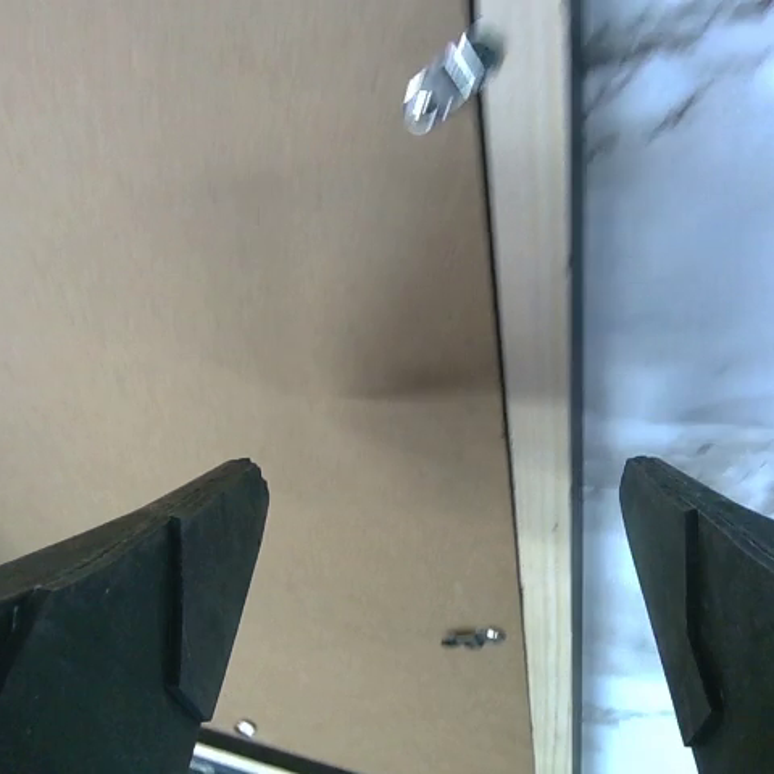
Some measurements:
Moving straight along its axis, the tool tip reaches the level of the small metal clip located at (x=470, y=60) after 5.1 centimetres.
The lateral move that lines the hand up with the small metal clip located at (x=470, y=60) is 0.7 centimetres right.
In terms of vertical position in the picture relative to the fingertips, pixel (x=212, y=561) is further down.
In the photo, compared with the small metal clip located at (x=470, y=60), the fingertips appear lower.
